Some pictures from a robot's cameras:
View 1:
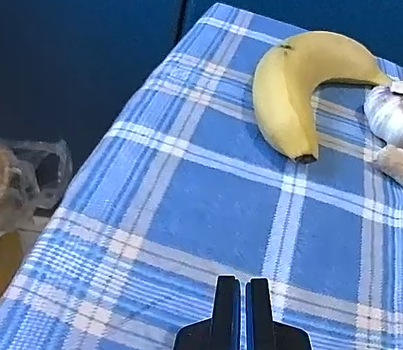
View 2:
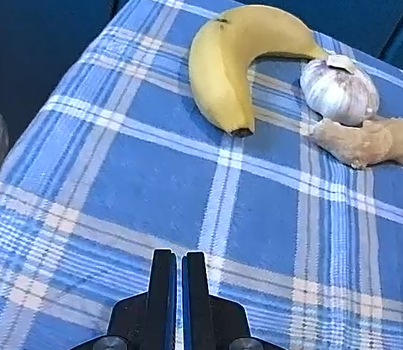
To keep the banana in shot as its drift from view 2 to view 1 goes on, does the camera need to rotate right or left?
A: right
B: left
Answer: A: right
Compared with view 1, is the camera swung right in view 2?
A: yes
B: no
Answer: A: yes
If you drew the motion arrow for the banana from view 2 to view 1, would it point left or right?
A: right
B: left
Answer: A: right
